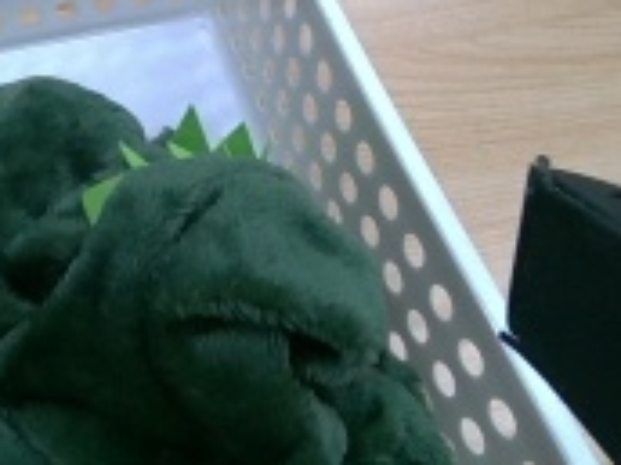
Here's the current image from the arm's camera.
sensor-to-spot at pixel column 568, row 257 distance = 9.5cm
sensor-to-spot at pixel column 453, row 322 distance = 19.3cm
sensor-to-spot at pixel column 489, row 127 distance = 30.4cm
sensor-to-spot at pixel column 81, row 437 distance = 16.0cm
sensor-to-spot at pixel column 474, row 91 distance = 31.1cm
